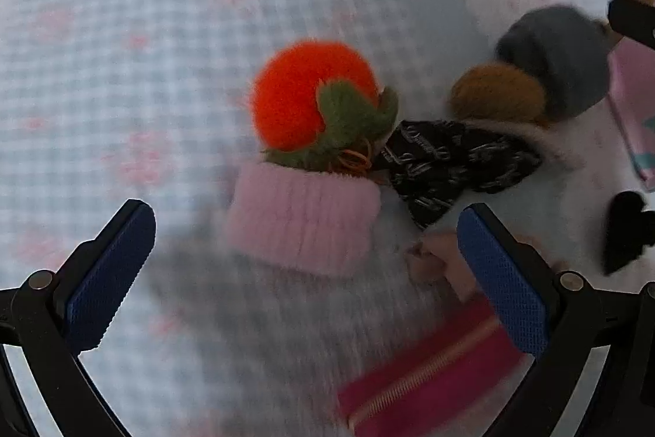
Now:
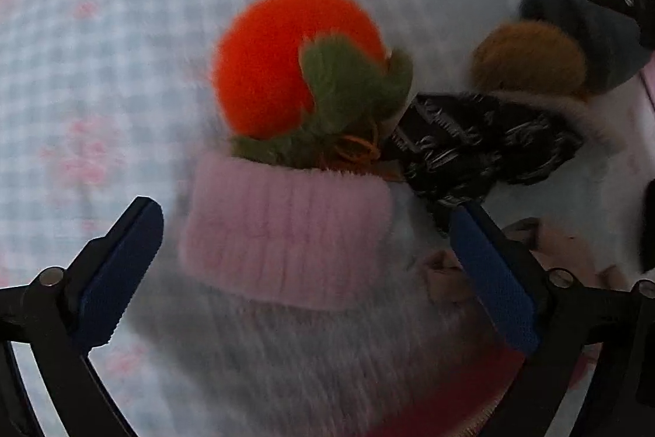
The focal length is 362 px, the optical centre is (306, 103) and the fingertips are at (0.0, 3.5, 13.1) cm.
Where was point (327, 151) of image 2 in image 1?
[333, 160]
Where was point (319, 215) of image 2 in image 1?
[327, 205]
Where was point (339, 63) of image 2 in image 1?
[343, 100]
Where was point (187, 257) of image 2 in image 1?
[230, 235]
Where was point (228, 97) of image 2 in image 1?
[262, 121]
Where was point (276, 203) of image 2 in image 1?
[297, 195]
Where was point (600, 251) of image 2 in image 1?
[561, 254]
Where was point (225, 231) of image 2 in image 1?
[259, 214]
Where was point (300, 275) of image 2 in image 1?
[312, 247]
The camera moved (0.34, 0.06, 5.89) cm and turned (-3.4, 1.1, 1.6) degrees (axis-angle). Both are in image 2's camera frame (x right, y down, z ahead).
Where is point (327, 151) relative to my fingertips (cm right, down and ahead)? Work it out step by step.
In image 1: (333, 160)
Lens distortion: too large to triangulate
Depth ~ 14.2 cm
Right of the camera = (x - centre x) * depth / focal length = (327 - 306) * 14.2 / 362 = 0.8 cm
Down from the camera = (y - centre y) * depth / focal length = (151 - 103) * 14.2 / 362 = 1.9 cm
Offset = (right, down, depth) - fingertips = (0.8, 1.9, 14.2) - (0.0, 3.5, 13.1) = (0.8, -1.6, 1.1) cm
Between the fingers? no
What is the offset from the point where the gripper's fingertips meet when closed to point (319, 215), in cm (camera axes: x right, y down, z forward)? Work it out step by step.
In image 1: (327, 205)
Lens distortion: small
With the camera's turn undone = (327, 205) rotated by (3.4, -1.1, -1.6) degrees = (322, 182)
Shift in y = 182 - 215 = -33 px
Pixels from centre = 182 - 103 = 79 px
Depth = (focal length * move down - pixels from centre * move ahead) / shift = (362 * 0.06 - 79 * 5.89) / (-33) = (21.72 - 465.31) / (-33) = -443.59 / (-33) = 13.4 cm
Right of the camera ~ 0.5 cm
Down from the camera ~ 4.3 cm
Offset = (right, down, depth) - fingertips = (0.5, 4.3, 13.4) - (0.0, 3.5, 13.1) = (0.5, 0.8, 0.3) cm
Between the fingers? yes
